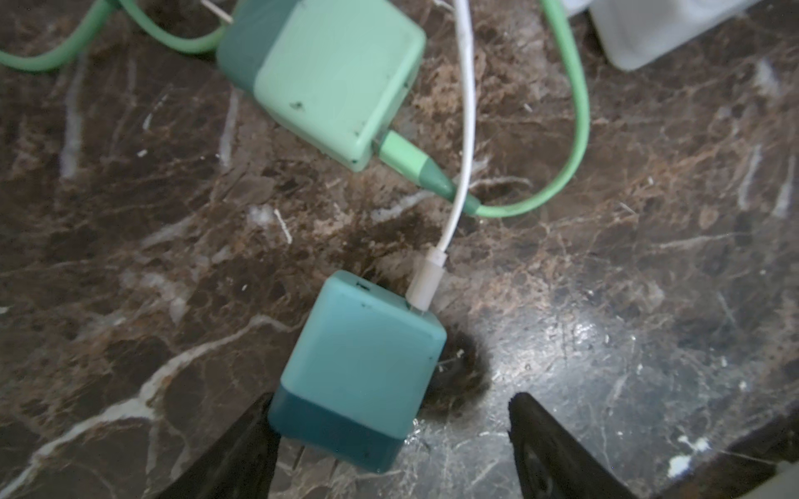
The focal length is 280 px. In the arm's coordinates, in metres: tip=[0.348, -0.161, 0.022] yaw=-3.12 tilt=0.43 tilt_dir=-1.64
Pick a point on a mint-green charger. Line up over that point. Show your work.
Mint-green charger: pixel (341, 73)
Going straight down, the gripper lands at: (393, 410)
Offset right in the image ≈ -0.014 m
Offset up in the image ≈ 0.095 m
Image right, in the arm's axes = (cos(yaw), sin(yaw)) = (cos(-3.12), sin(-3.12)) = (-1.000, -0.022)
Image up, in the arm's axes = (-sin(yaw), cos(yaw)) = (0.022, -1.000)
Move = offset right · image right + offset up · image up = -0.014 · (-1.000, -0.022) + 0.095 · (0.022, -1.000) = (0.016, -0.095) m
New position = tip + move = (0.348, -0.161) + (0.016, -0.095) = (0.364, -0.256) m
Distance to move = √(0.016² + (-0.095)²) = 0.096 m
Already lined up (within 0.02 m)? 0.096 ≥ 0.02, so no
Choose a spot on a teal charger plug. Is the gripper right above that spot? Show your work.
Teal charger plug: pixel (363, 359)
Going straight down, the gripper lands at: (393, 410)
Offset right in the image ≈ -0.009 m
Offset up in the image ≈ 0.022 m
Image right, in the arm's axes = (cos(yaw), sin(yaw)) = (cos(-3.12), sin(-3.12)) = (-1.000, -0.022)
Image up, in the arm's axes = (-sin(yaw), cos(yaw)) = (0.022, -1.000)
Move = offset right · image right + offset up · image up = -0.009 · (-1.000, -0.022) + 0.022 · (0.022, -1.000) = (0.009, -0.022) m
New position = tip + move = (0.348, -0.161) + (0.009, -0.022) = (0.357, -0.183) m
Distance to move = √(0.009² + (-0.022)²) = 0.024 m
Lined up (within 0.02 m)? 0.024 ≥ 0.02, so no
